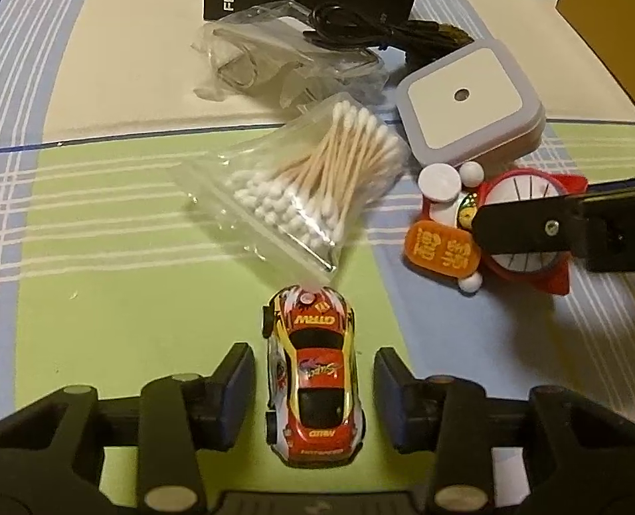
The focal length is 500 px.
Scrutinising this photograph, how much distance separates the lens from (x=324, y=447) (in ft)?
0.461

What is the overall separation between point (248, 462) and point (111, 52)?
23.4 centimetres

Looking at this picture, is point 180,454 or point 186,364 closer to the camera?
point 180,454

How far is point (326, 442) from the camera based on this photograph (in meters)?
0.141

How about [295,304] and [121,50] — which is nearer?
[295,304]

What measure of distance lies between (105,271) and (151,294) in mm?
22

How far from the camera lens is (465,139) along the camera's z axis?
0.211m

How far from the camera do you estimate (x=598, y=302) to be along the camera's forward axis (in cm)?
21.4

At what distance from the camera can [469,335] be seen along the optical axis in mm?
196

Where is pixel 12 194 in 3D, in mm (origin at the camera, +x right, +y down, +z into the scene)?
(-140, -28, 196)

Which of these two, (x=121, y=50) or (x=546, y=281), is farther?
(x=121, y=50)

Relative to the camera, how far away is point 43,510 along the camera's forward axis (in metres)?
0.053

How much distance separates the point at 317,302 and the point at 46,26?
0.855 ft

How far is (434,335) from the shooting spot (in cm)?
19.4

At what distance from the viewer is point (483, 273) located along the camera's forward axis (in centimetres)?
21.2

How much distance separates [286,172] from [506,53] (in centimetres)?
12.7

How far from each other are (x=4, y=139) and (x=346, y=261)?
182mm

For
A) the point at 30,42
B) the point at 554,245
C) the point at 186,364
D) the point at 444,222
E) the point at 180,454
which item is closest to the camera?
the point at 180,454

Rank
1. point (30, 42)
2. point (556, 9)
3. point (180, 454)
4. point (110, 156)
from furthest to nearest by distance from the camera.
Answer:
point (556, 9)
point (30, 42)
point (110, 156)
point (180, 454)

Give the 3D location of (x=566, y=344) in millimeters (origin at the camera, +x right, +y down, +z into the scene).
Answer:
(111, 40, 200)

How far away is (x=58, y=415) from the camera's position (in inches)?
3.38

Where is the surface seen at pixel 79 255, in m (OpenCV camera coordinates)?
(-0.098, 0.000, 0.187)

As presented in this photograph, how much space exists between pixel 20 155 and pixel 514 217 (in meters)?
0.221
